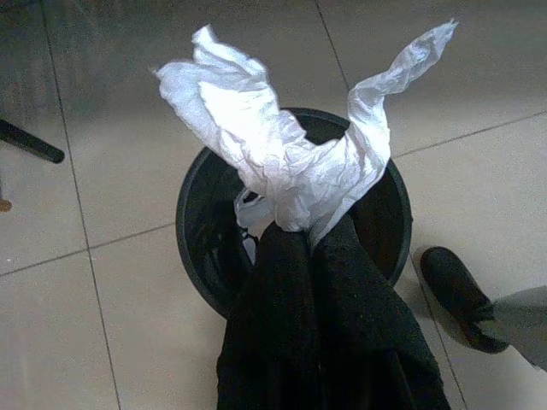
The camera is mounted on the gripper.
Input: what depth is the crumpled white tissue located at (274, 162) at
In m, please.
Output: 0.090 m
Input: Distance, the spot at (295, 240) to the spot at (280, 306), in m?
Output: 0.020 m
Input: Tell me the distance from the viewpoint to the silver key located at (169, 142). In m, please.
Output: no silver key visible
